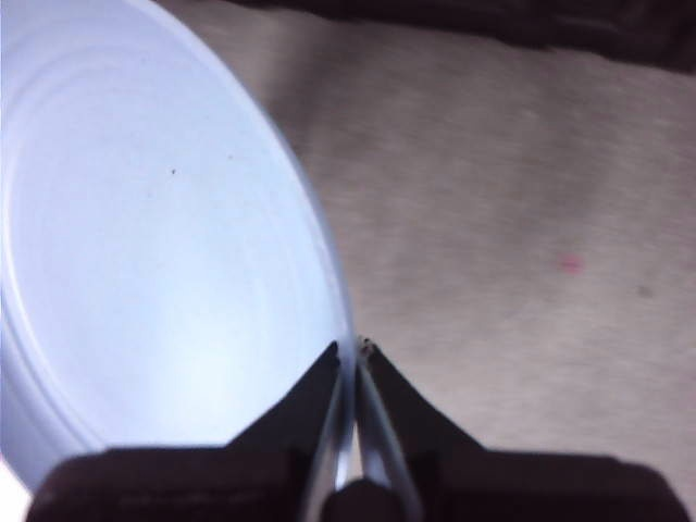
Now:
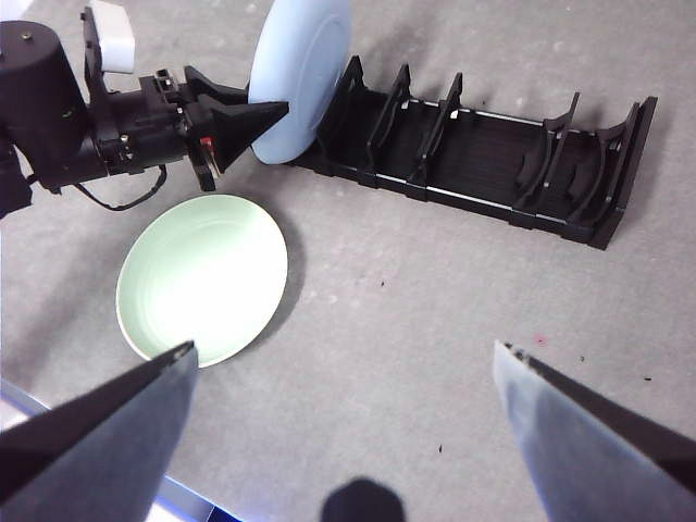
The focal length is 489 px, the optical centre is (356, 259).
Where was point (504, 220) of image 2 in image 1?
[504, 43]
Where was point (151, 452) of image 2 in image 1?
on the gripper
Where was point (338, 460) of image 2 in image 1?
hidden
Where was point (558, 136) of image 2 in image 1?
out of view
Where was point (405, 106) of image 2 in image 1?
out of view
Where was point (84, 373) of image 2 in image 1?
out of view
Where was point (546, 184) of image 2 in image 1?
out of view
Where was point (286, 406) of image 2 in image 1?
hidden
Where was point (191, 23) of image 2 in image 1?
out of view
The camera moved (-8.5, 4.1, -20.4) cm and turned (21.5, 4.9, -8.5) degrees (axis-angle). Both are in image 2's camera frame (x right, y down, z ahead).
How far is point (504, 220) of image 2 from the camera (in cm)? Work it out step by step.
Match in image 1: (504, 43)
Lens distortion: small
Corrected for the turn = (504, 43) rotated by (-21.5, -4.9, 8.5) degrees = (464, 259)
Shift in x = 464 - 504 = -40 px
Pixels from centre = 464 - 356 = 108 px
Depth = (focal length * move right - pixels from centre * move ahead) / shift = (489 * (-8.5) - 108 * (-20.4)) / (-40) = (-4156.5 - (-2203.2)) / (-40) = -1953.3 / (-40) = 48.8 cm
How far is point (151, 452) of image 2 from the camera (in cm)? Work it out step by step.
Match in image 1: it moves with the camera, so can't triangulate
Depth by eye ~ 10.4 cm
